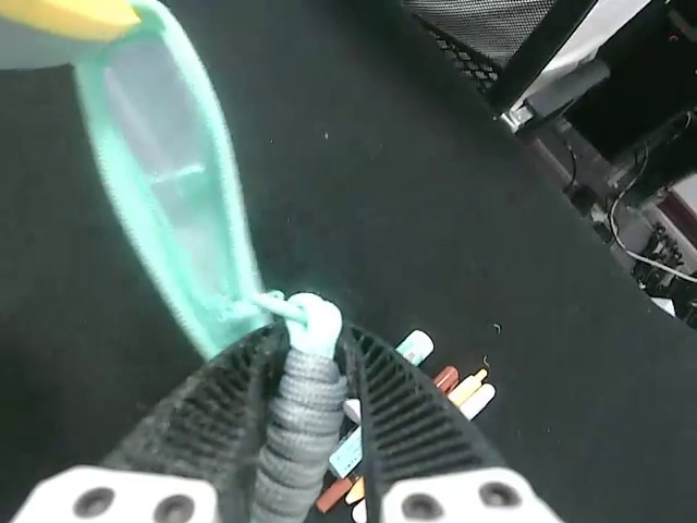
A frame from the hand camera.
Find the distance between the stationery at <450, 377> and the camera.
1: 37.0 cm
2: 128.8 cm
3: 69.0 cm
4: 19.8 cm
1
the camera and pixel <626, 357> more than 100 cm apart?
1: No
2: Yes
1
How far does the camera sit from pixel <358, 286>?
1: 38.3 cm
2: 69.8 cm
1
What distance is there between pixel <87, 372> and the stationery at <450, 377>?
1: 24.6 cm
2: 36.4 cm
1
